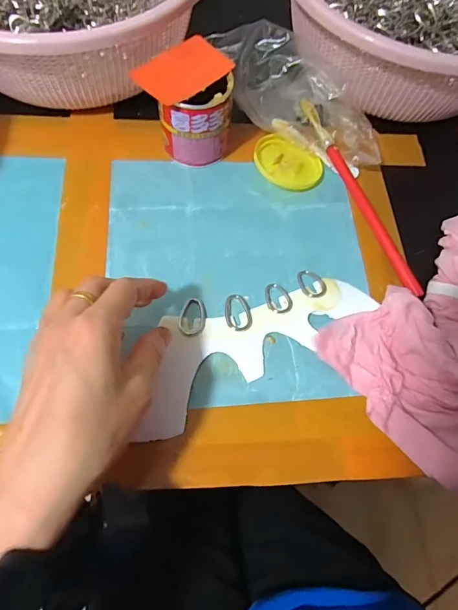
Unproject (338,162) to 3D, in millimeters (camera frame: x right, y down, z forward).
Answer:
(104, -135, 386)

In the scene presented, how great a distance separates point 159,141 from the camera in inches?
15.75

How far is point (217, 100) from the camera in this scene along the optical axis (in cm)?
33.5

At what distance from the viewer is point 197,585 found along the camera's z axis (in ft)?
1.245

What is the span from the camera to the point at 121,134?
0.407 metres

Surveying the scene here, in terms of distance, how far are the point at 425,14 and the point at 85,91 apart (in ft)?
1.310

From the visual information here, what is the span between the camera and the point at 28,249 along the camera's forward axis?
344mm

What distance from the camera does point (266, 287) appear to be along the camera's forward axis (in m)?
0.342

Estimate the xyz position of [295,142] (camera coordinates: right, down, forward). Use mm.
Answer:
(65, -159, 399)

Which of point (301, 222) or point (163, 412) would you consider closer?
point (163, 412)

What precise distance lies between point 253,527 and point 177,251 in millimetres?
314

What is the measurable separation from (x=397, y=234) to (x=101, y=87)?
304mm

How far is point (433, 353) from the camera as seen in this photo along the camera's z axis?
0.951 ft

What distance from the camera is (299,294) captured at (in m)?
0.342

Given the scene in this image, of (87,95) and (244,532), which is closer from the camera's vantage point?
(87,95)

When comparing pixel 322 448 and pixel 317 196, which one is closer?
pixel 322 448

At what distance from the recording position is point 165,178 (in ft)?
1.260

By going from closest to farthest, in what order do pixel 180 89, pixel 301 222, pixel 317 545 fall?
1. pixel 180 89
2. pixel 301 222
3. pixel 317 545

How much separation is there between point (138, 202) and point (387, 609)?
440 millimetres

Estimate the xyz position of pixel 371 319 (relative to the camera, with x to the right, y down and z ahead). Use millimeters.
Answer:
(113, 12, 324)

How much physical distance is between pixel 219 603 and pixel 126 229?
14.07 inches

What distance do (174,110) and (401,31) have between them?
321mm

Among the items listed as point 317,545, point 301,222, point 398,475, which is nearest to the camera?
point 398,475
